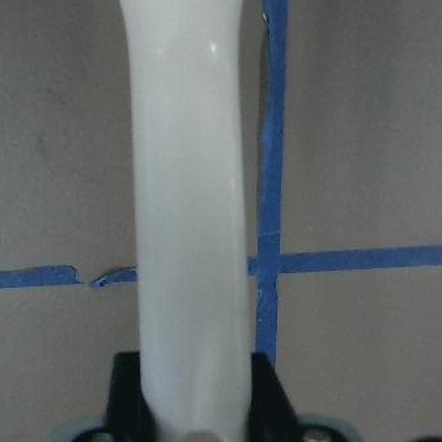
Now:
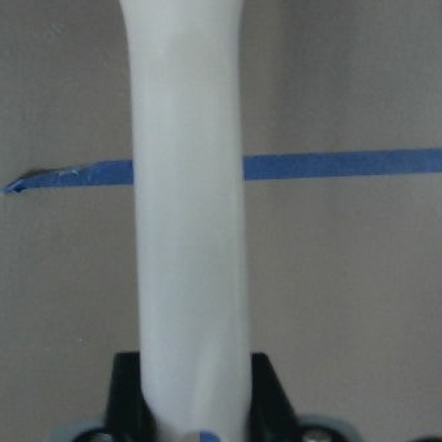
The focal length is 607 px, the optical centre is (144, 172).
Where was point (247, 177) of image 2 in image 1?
[291, 270]
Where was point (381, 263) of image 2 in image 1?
[406, 340]
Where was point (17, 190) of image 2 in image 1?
[101, 284]
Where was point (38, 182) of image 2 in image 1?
[118, 277]
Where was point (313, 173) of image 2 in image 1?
[346, 266]
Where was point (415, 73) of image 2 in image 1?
[427, 186]
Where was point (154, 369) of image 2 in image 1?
moved
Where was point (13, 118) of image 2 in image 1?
[100, 227]
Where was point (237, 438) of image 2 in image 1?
moved
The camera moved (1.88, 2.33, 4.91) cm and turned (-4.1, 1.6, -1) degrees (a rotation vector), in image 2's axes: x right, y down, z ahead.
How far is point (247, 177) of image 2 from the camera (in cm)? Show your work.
Same point in image 1: (291, 270)
Lens distortion: small
Without the rotation = (291, 270) rotated by (4.1, -1.6, 1) degrees = (271, 228)
Disparity in y = 228 − 177 = 51 px
Pixels from centre = 228 − 172 = 56 px
Depth = (focal length × move down − pixels from centre × move ahead) ÷ disparity = (607 × 2.33 − 56 × 4.91) ÷ 51 = (1414.31 − 274.96) ÷ 51 = 1139.35 ÷ 51 = 22.3 cm
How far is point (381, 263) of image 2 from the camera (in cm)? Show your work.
Same point in image 1: (406, 340)
Lens distortion: small
Without the rotation = (406, 340) rotated by (4.1, -1.6, 1) degrees = (379, 297)
Disparity in y = 297 − 263 = 34 px
Pixels from centre = 297 − 172 = 125 px
Depth = (focal length × move down − pixels from centre × move ahead) ÷ disparity = (607 × 2.33 − 125 × 4.91) ÷ 34 = (1414.31 − 613.75) ÷ 34 = 800.56 ÷ 34 = 23.5 cm
